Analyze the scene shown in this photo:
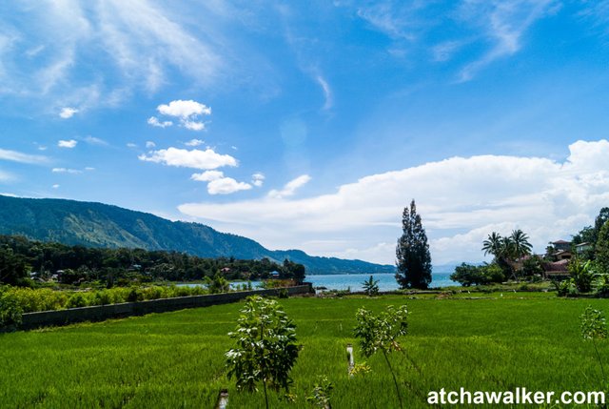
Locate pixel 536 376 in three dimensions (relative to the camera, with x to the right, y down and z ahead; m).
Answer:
(4.46, 3.30, 6.85)

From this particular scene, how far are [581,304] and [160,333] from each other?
2586cm

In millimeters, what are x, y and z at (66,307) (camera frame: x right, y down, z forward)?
(-11940, 5148, 17828)

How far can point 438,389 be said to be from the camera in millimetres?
6254

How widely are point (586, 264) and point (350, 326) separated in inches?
1192

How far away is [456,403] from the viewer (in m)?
5.59

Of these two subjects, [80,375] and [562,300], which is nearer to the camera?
[80,375]

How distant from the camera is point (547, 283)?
6012 centimetres

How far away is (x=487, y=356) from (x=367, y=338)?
5.62 metres

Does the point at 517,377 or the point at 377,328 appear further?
the point at 517,377

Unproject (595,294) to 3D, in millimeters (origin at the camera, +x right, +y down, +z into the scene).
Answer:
(25792, 7936, 31578)

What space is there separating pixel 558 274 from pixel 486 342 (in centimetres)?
8329

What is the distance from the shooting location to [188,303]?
2683 cm

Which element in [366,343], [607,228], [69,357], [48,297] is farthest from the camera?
[607,228]

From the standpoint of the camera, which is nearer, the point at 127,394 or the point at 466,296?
the point at 127,394

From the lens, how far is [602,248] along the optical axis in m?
57.0

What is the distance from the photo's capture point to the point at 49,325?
1609 centimetres

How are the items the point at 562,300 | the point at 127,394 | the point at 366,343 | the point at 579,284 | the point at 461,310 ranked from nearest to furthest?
the point at 366,343
the point at 127,394
the point at 461,310
the point at 562,300
the point at 579,284

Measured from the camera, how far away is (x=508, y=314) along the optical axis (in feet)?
62.4

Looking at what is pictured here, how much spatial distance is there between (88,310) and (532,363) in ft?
63.8

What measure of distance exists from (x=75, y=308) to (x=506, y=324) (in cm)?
2021

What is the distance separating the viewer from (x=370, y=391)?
20.2 feet

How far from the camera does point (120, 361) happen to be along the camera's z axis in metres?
8.88
